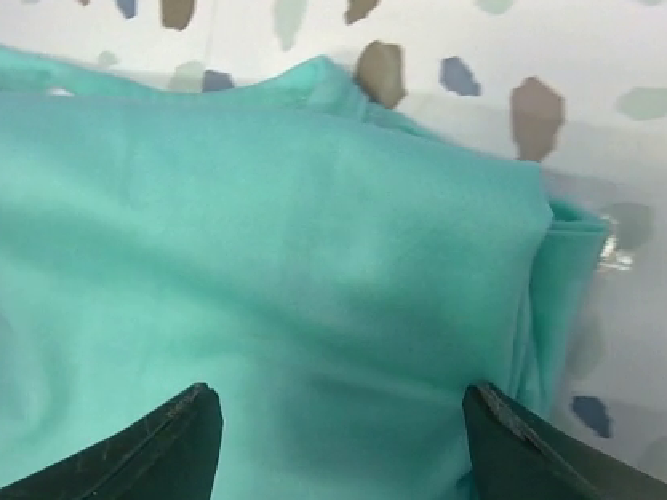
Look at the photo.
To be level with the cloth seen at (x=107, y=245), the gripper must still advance 4.1 centimetres.
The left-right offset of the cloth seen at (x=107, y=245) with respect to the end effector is 6.2 centimetres left.
